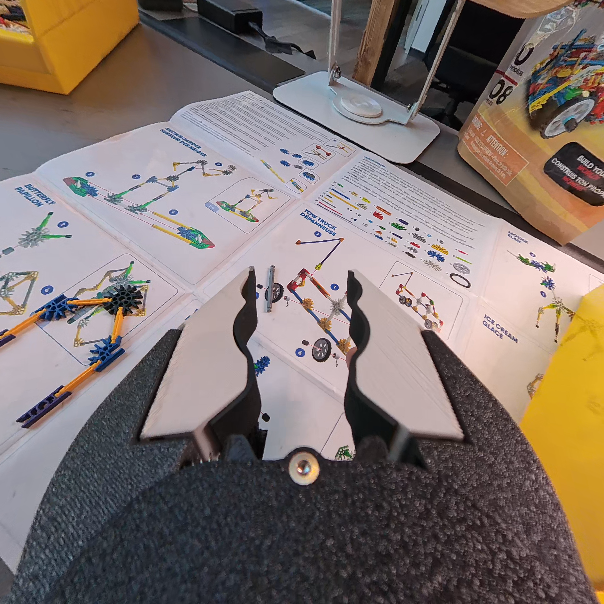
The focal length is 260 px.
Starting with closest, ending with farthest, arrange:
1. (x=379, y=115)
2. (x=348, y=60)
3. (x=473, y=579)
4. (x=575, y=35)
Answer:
(x=473, y=579)
(x=575, y=35)
(x=379, y=115)
(x=348, y=60)

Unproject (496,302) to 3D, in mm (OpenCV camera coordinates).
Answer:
(177, 0, 237)

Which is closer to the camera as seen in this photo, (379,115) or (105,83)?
(105,83)

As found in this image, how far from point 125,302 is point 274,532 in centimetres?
18.1

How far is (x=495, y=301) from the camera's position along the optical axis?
0.238 meters

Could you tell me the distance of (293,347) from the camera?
18.5 cm

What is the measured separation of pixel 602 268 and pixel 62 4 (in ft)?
2.077

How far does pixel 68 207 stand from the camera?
214 mm

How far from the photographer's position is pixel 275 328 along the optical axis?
19.0cm

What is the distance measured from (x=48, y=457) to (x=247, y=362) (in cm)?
13.7

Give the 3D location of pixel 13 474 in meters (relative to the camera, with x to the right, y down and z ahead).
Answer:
(-0.139, 0.082, 0.129)

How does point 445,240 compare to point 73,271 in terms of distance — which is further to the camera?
point 445,240

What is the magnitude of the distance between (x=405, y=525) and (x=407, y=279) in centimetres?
21.3

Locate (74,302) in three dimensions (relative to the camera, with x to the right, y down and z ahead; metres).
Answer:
(-0.148, 0.000, 0.173)

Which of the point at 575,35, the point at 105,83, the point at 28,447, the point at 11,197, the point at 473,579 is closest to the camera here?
the point at 473,579

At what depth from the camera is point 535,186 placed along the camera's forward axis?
0.299 m

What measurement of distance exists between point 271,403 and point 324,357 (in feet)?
0.154

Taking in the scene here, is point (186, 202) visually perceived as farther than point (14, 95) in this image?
No

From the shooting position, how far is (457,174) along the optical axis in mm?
348

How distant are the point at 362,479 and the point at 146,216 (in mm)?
248

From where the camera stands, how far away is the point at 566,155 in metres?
0.270

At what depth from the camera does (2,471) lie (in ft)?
0.423

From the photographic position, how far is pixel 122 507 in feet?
0.157
